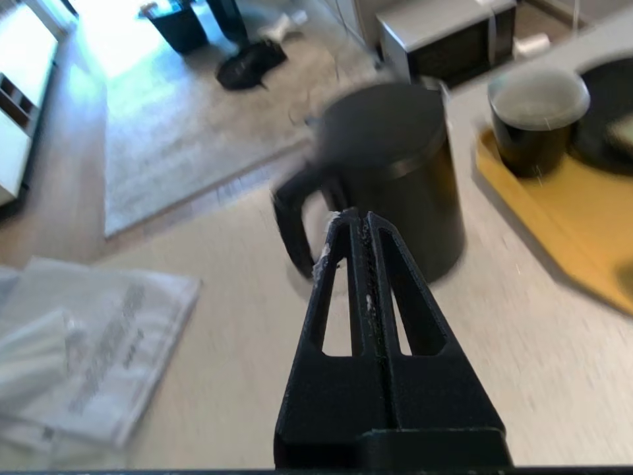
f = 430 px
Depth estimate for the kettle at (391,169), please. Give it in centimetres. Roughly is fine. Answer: 34
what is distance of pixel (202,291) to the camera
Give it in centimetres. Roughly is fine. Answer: 57
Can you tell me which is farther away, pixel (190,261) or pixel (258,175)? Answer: pixel (258,175)
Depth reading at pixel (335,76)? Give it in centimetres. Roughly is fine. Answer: 232
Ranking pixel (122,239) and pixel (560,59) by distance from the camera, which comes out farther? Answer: pixel (122,239)
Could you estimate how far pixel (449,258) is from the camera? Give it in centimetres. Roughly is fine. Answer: 46
